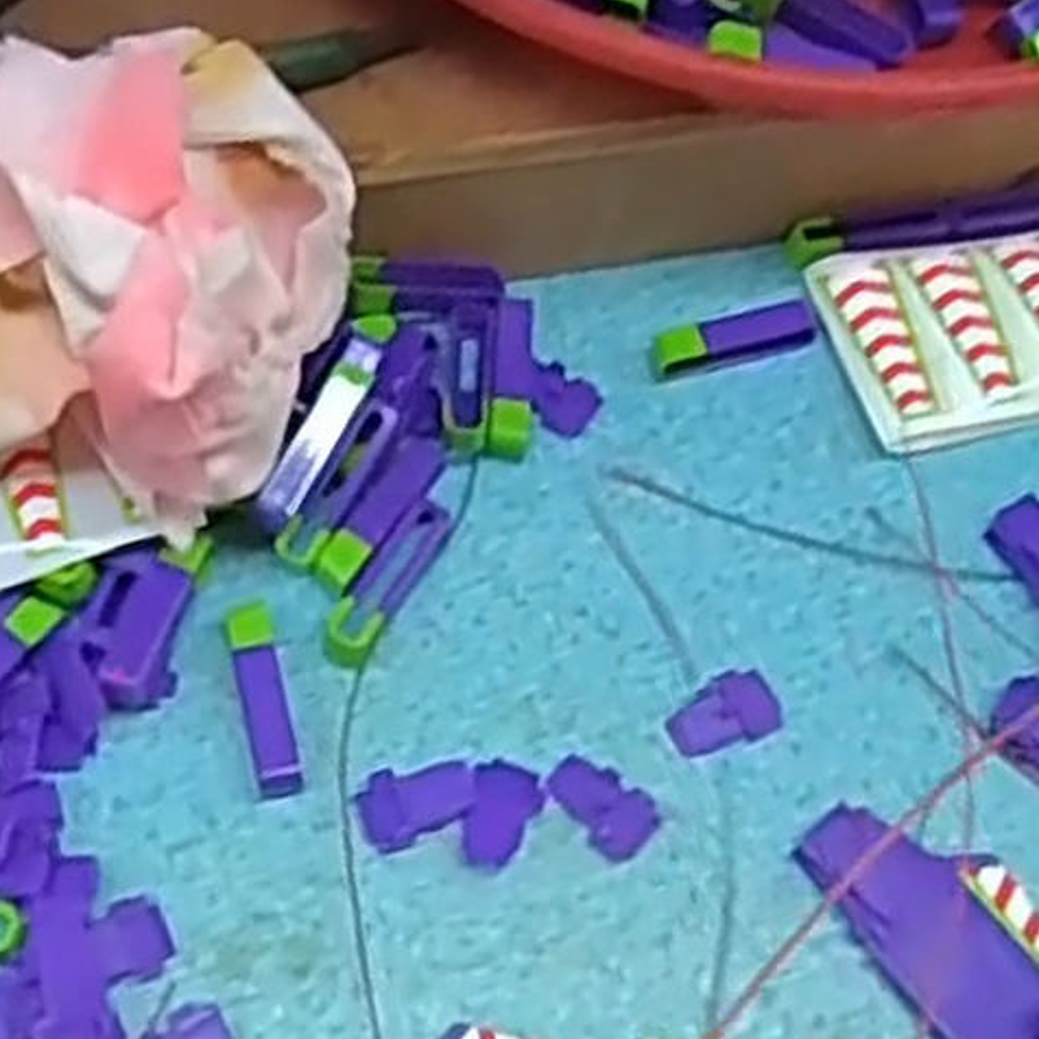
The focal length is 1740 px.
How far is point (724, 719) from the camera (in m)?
0.413
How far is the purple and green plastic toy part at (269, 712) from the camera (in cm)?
40.3
